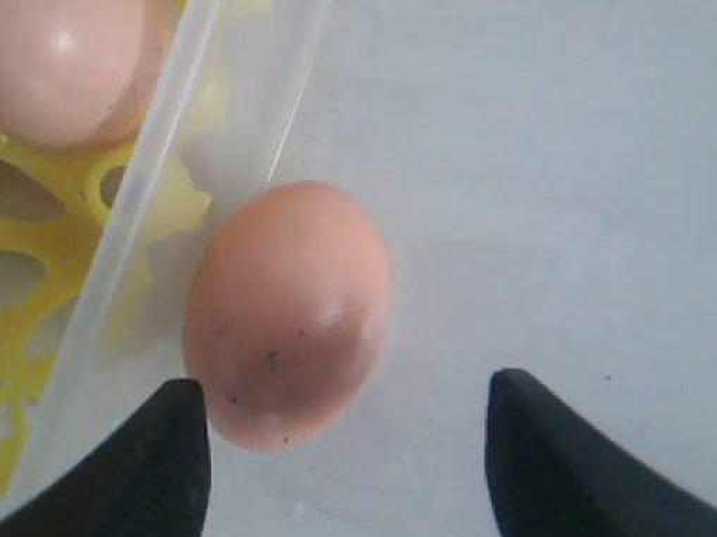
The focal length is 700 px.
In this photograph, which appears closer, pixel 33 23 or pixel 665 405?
pixel 33 23

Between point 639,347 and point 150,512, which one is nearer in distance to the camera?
point 150,512

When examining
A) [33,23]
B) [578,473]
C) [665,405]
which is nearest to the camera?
[578,473]

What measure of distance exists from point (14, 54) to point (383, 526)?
0.442ft

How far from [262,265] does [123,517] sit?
0.067 meters

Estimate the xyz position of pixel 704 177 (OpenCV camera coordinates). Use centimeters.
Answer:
(8.1, -2.1, 16.7)

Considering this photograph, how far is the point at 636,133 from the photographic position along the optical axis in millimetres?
169

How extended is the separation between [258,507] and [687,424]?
106mm

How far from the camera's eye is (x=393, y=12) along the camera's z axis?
0.175 metres

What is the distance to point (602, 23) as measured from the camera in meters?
0.169

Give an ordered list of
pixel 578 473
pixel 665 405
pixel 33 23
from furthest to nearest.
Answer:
pixel 665 405 → pixel 33 23 → pixel 578 473

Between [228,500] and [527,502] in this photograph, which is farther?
[228,500]

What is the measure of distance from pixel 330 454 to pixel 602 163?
0.322 ft

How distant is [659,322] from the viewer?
16.9cm

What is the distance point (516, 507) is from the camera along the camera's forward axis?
0.106 meters

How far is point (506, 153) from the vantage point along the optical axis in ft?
0.566

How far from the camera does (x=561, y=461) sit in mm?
88

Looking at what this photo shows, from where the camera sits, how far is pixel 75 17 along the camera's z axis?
0.378ft

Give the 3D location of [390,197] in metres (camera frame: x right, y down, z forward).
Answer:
(0.008, -0.018, 0.176)

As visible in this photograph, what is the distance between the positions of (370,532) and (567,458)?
0.336 feet

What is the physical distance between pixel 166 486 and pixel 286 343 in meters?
0.045

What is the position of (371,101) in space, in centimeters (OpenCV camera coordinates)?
(0.3, -4.3, 17.6)

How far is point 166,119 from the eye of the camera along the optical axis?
13.8cm
